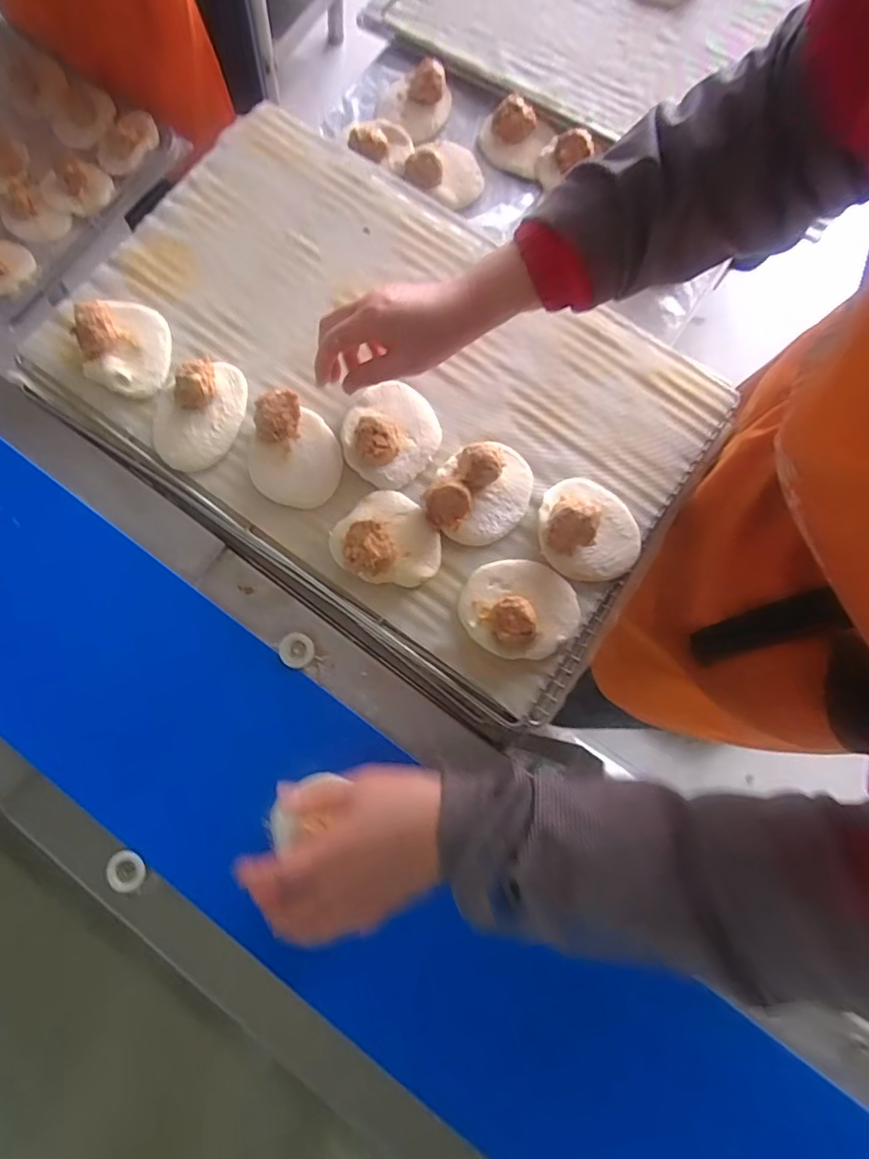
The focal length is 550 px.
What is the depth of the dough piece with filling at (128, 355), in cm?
52.8
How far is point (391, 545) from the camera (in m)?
0.47
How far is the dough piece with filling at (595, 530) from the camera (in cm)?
48.5
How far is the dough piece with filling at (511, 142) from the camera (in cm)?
64.6
